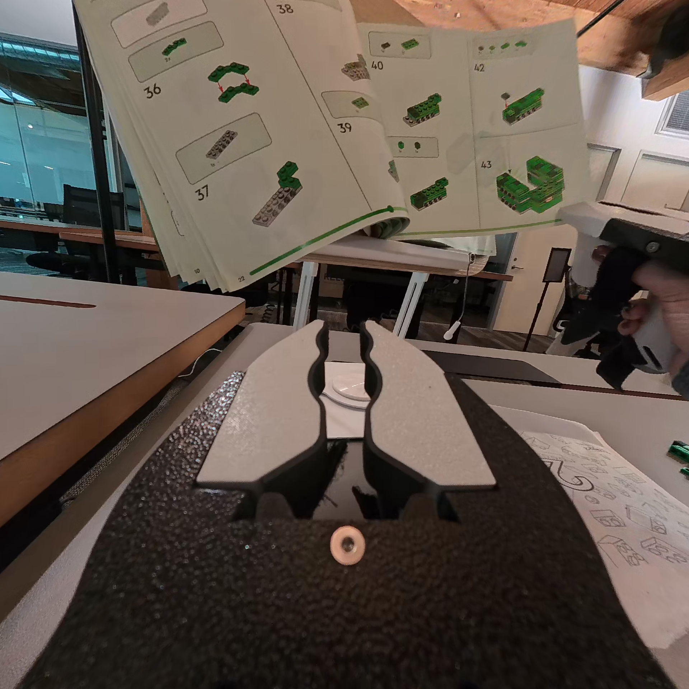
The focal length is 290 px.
farther from camera: pixel column 683, row 162 or pixel column 305, row 174?

pixel column 683, row 162

Which sits closer to the camera, pixel column 633, row 614 or pixel column 295, row 297, in this frame?

pixel column 633, row 614

In this picture, how far from the camera is pixel column 681, row 115 in m?

3.37 metres

